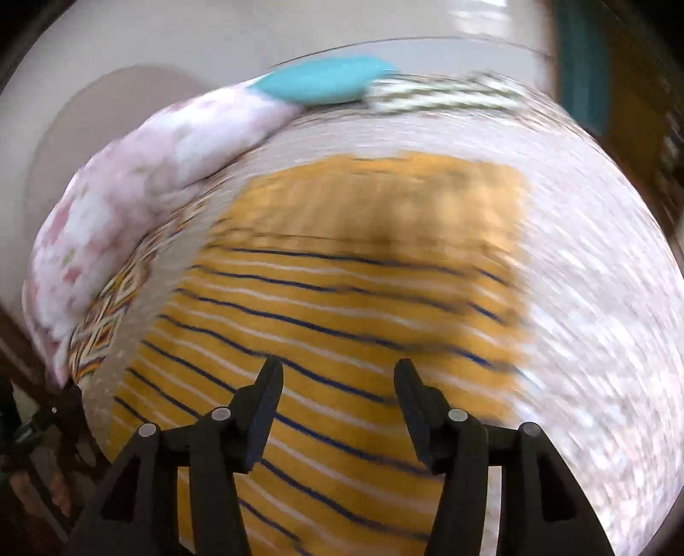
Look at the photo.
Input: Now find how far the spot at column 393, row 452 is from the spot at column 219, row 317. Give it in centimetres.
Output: approx. 22.1 cm
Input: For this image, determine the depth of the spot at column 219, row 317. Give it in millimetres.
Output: approx. 269 mm
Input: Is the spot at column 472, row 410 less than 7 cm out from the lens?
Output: no
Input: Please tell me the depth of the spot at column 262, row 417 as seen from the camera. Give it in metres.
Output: approx. 0.081 m
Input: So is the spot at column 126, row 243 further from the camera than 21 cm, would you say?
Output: yes
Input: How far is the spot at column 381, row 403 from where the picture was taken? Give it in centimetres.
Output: approx. 17.3 cm
